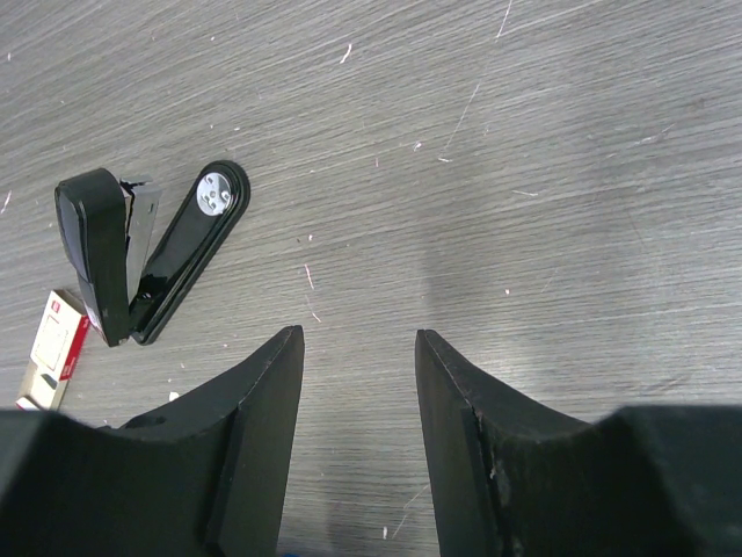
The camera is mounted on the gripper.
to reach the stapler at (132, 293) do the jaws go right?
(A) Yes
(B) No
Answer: B
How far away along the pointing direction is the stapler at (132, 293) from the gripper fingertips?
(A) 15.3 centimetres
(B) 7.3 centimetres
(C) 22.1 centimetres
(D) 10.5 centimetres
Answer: D
